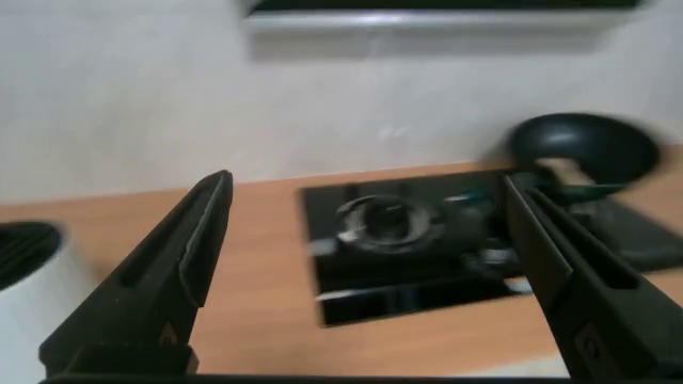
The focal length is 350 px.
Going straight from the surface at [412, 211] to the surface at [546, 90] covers 58.3 cm.
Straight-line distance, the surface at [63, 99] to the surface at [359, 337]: 79.1 cm.
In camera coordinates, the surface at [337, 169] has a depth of 100.4 cm.
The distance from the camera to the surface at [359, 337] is 50.6 cm.
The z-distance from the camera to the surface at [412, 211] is 76.1 cm.
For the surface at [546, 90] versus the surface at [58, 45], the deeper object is the surface at [546, 90].
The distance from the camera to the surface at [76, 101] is 76.2 cm.
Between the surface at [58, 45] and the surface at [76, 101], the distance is 11.7 cm.
